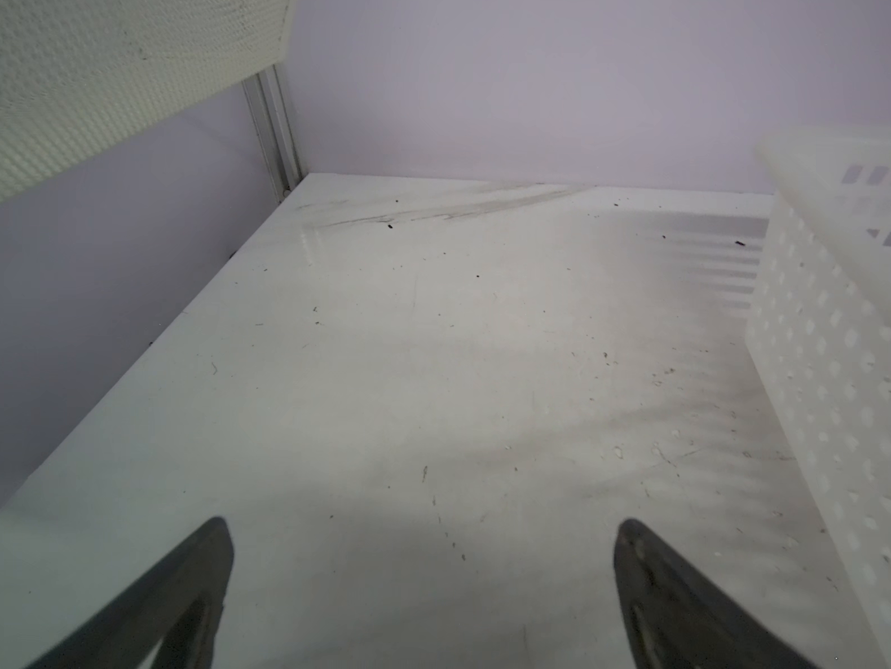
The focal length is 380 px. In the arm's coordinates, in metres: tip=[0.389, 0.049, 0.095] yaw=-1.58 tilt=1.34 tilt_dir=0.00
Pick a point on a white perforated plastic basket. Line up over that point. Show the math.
White perforated plastic basket: pixel (863, 366)
Spot straight below the gripper: (436, 639)
Offset right in the image ≈ 0.155 m
Offset up in the image ≈ 0.051 m
Image right, in the arm's axes = (cos(yaw), sin(yaw)) = (cos(-1.58), sin(-1.58)) = (-0.009, -1.000)
Image up, in the arm's axes = (-sin(yaw), cos(yaw)) = (1.000, -0.009)
Move = offset right × image right + offset up × image up = 0.155 × (-0.009, -1.000) + 0.051 × (1.000, -0.009) = (0.050, -0.155) m
Goal = tip + move = (0.389, 0.049) + (0.050, -0.155) = (0.439, -0.106) m
Length of the move = √(0.050² + (-0.155)²) = 0.163 m
Lined up before the move (within 0.02 m)? 0.163 ≥ 0.02, so no
